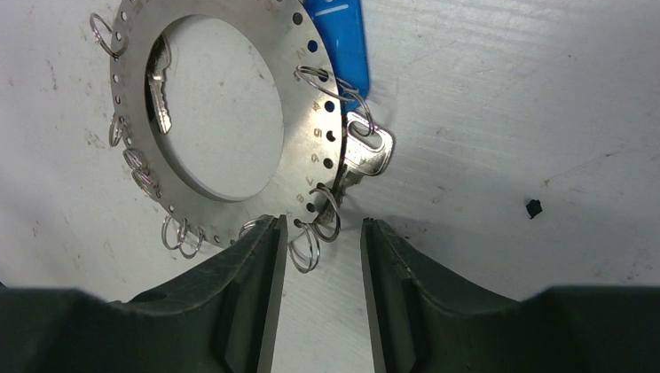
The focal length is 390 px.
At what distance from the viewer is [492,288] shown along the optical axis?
0.457 feet

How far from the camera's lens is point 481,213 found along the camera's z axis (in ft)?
0.438

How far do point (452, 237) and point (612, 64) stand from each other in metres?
0.072

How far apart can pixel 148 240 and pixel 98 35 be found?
4.87 inches

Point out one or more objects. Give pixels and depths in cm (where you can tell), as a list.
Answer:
- blue-tagged key (339,27): 13.7 cm
- keyring (312,116)

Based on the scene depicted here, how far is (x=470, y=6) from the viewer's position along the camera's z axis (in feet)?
0.383

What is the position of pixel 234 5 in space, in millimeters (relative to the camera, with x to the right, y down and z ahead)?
(-39, -74, 154)

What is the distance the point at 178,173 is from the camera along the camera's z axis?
209 millimetres

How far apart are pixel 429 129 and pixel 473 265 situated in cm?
5.2

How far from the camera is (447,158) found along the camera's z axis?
0.134 m

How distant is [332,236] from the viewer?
15.7cm

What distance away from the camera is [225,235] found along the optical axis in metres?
0.203

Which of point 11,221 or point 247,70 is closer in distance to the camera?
point 247,70

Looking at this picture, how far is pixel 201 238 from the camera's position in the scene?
8.33 inches

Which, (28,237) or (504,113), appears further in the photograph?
(28,237)

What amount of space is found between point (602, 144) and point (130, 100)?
0.211 meters

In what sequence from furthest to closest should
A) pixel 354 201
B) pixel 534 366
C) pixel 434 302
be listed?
1. pixel 354 201
2. pixel 434 302
3. pixel 534 366

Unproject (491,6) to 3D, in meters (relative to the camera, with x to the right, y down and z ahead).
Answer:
(0.049, -0.054, 0.114)
